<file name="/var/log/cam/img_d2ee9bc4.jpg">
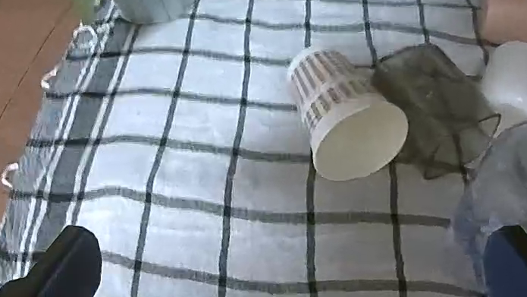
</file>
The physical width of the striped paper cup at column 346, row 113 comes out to 6.0 centimeters.
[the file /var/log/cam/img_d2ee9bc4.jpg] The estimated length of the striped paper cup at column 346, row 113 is 9.8 centimeters.
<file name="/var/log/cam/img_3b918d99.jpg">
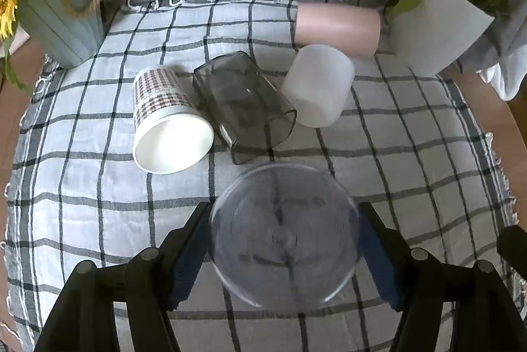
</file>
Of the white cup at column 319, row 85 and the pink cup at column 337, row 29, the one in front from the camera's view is the white cup.
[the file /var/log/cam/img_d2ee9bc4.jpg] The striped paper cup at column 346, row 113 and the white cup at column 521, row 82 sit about 15.1 centimeters from each other.
